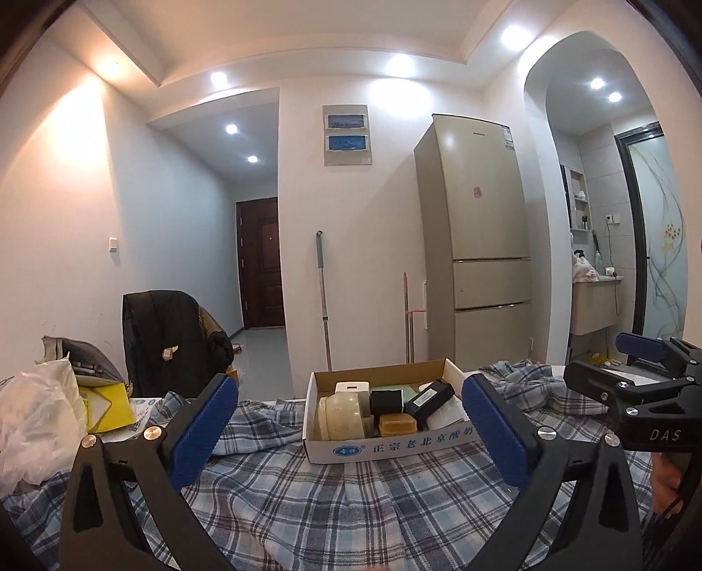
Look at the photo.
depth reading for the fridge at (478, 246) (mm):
1257
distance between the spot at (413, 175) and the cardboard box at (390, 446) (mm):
1774
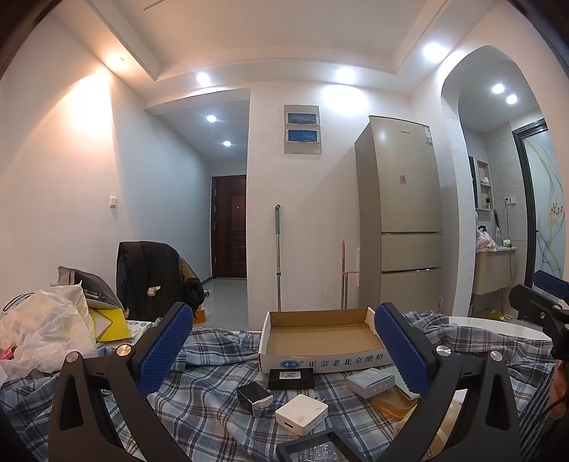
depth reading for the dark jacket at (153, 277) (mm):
1265
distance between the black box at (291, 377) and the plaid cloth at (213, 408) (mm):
124
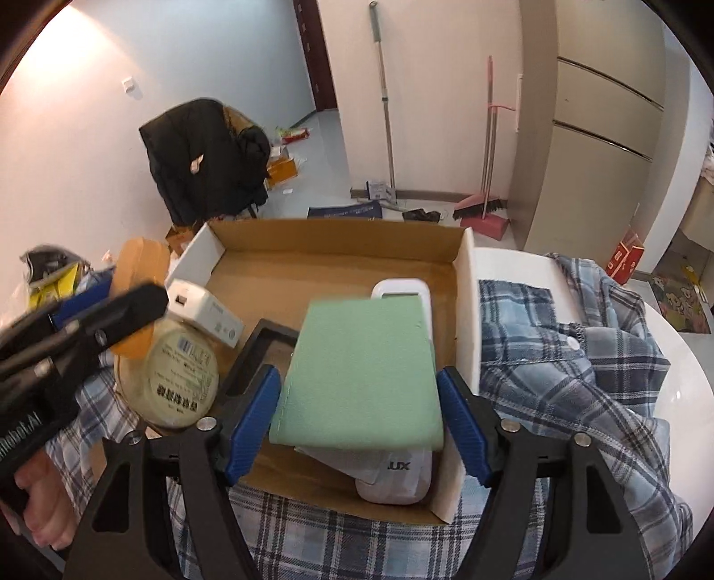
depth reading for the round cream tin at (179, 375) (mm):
139
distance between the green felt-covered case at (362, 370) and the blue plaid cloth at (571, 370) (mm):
136
